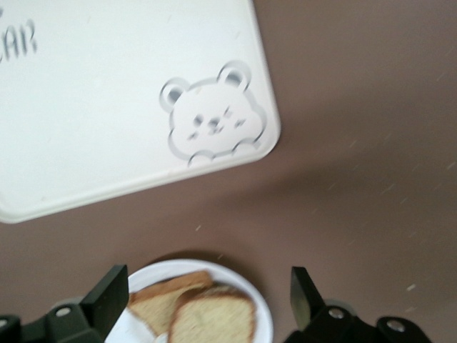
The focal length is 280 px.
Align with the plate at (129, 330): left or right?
left
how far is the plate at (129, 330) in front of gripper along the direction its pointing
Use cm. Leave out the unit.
19.3
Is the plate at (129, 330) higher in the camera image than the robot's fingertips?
no
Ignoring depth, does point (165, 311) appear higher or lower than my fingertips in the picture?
lower
